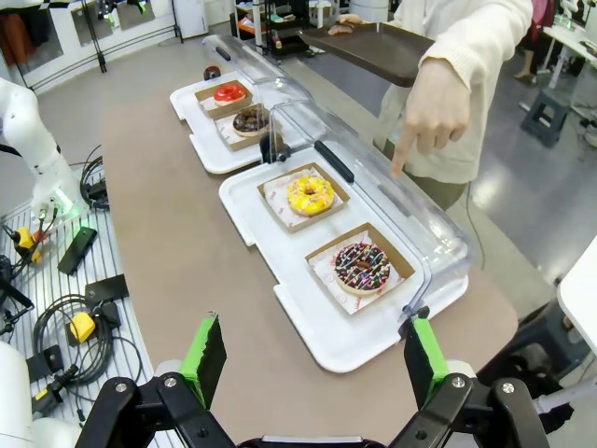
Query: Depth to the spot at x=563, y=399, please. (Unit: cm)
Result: About 66.6 centimeters
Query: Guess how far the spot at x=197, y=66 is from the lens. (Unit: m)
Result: About 2.882 meters
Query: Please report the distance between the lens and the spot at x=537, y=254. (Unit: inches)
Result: About 63.8 inches
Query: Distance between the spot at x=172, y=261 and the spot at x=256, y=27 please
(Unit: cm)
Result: About 311.8 centimeters
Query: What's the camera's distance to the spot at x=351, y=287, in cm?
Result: About 54.4 centimeters
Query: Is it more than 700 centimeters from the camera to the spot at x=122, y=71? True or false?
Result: False
